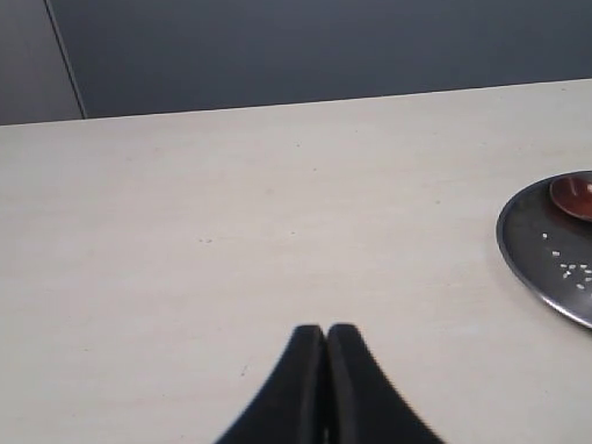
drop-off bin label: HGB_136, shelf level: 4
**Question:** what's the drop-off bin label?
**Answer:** HGB_136

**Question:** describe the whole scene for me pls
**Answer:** A pale, mostly empty tabletop fills the view, with a dark grey surface behind it. A dark round plate with a shiny red item and some small light specks on it is partly cut off at the right edge. Dark gripper fingers poke in from the bottom.

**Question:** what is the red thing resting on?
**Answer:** The red thing is on the dark round plate.

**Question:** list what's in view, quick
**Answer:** light table, dark round plate, shiny red item, dark gripper fingers

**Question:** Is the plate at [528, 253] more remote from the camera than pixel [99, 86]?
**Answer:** no

